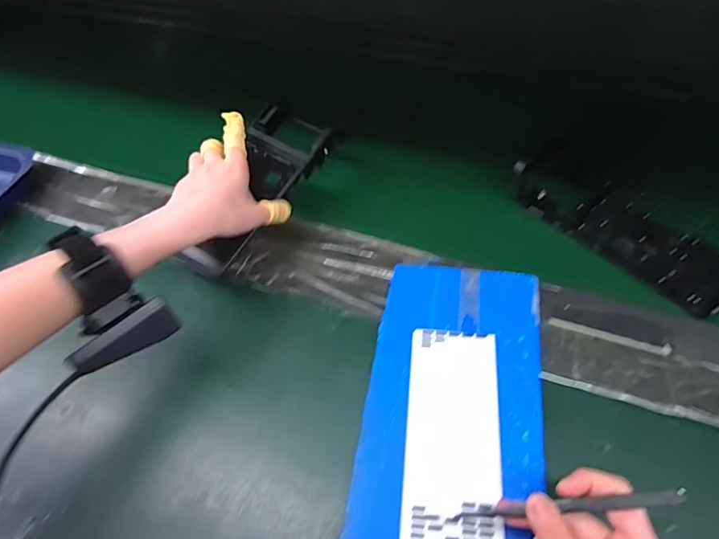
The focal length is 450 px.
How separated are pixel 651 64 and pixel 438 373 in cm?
56.0

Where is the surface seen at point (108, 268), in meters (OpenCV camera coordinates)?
(-0.166, -0.001, 0.303)

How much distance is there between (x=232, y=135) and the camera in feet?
1.336

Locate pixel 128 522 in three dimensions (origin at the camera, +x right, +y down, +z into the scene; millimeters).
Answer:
(-161, 176, 324)

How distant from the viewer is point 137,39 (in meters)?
1.613

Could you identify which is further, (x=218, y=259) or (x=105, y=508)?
(x=218, y=259)

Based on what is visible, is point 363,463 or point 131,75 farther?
point 131,75

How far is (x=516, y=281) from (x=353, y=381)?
0.168 metres

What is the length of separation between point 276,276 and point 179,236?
0.118 metres

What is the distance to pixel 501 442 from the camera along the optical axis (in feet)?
1.053

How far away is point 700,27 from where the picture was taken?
63.1 cm

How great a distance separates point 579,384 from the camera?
0.348 m

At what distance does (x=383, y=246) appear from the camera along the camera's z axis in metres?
0.446

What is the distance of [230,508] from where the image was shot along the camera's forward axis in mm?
321

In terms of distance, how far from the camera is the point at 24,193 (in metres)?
0.523

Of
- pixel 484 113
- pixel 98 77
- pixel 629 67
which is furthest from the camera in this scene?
pixel 98 77

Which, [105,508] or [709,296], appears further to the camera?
[709,296]

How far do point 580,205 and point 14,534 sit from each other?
0.530 m

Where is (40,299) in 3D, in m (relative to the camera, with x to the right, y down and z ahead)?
(-0.194, 0.018, 0.281)

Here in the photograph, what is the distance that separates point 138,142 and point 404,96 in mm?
1078

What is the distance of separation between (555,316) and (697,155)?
322mm

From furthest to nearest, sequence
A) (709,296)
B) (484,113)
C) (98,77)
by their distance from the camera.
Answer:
(98,77)
(484,113)
(709,296)

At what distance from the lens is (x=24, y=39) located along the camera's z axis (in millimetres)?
1387
